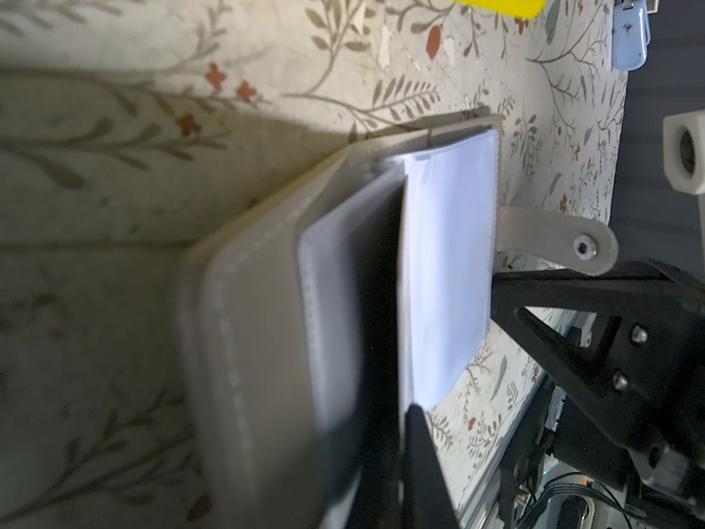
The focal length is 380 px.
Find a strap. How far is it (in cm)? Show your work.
Location: (572, 241)
Endpoints: (553, 262), (561, 213)
Apparent size = √((561 - 553)² + (262 - 213)²) = 50 px
Actual size ≈ 2.0 cm
Distance = focal length · actual size / apparent size = 380 · 2.0 / 50 = 15.2 cm
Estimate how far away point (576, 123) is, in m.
0.295
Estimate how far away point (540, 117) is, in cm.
22.3
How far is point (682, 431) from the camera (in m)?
0.144
